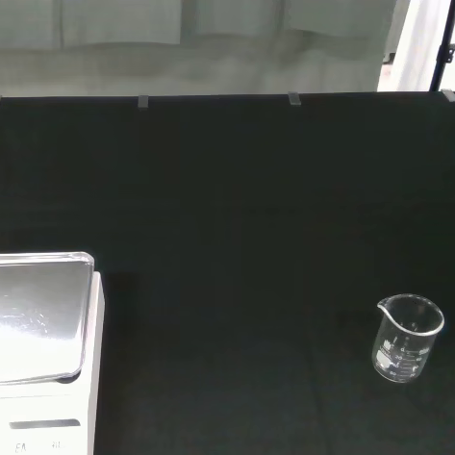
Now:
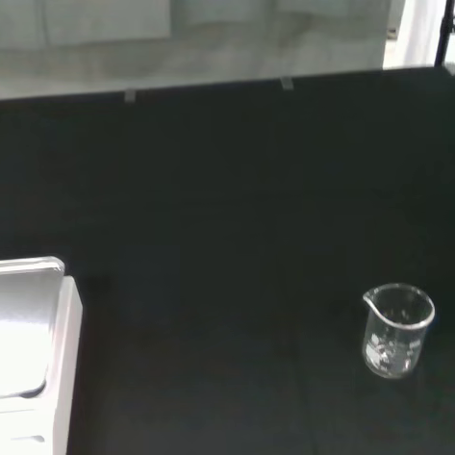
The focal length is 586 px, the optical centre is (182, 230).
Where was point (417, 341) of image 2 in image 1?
[427, 348]
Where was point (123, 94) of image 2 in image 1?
[136, 99]
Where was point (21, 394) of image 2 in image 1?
[57, 379]
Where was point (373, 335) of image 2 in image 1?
[385, 341]
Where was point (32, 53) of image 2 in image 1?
[42, 53]
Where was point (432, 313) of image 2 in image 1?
[442, 322]
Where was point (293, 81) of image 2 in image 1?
[300, 97]
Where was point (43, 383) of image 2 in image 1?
[79, 368]
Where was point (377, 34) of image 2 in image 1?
[374, 57]
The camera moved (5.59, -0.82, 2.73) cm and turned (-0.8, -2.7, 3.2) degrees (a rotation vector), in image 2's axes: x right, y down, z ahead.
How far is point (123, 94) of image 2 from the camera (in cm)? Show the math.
In image 1: (136, 99)
Lens distortion: small
With the camera's turn undone = (136, 99) rotated by (0.8, 2.7, -3.2) degrees = (156, 93)
Parallax in x = 156 − 123 = 33 px
Pixels from centre = 156 − 182 = -26 px
Depth = (focal length × move right − pixels from centre × move ahead) ÷ parallax = (586 × 5.59 − (-26) × 2.73) ÷ 33 = (3275.74 − (-70.98)) ÷ 33 = 3346.72 ÷ 33 = 101.4 cm
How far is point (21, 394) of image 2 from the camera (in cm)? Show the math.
In image 1: (57, 379)
Lens distortion: small
With the camera's turn undone = (57, 379) rotated by (0.8, 2.7, -3.2) degrees = (94, 375)
Parallax in x = 94 − 21 = 73 px
Pixels from centre = 94 − 182 = -88 px
Depth = (focal length × move right − pixels from centre × move ahead) ÷ parallax = (586 × 5.59 − (-88) × 2.73) ÷ 73 = (3275.74 − (-240.24)) ÷ 73 = 3515.98 ÷ 73 = 48.2 cm
